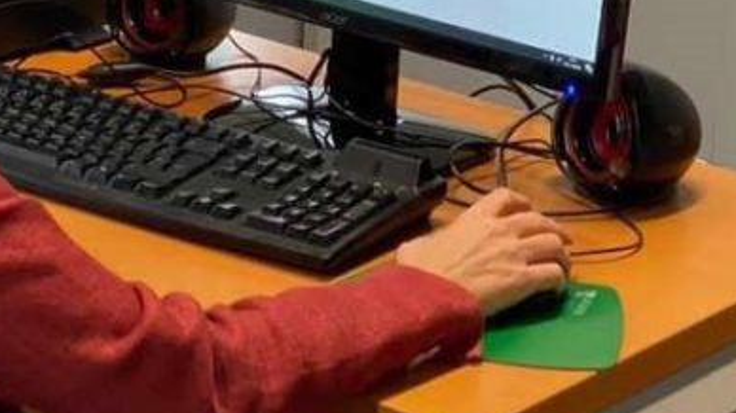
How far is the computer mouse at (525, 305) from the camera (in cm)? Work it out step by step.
Edge pixels: (488, 324), (571, 286)
Physical span ≈ 6.9 cm
Apparent span = √((571 − 488)² + (324 − 286)²) = 91 px
Focal length ≈ 2630 px
Depth = focal length × physical span / apparent span = 2630 × 6.9 / 91 = 199.4 cm
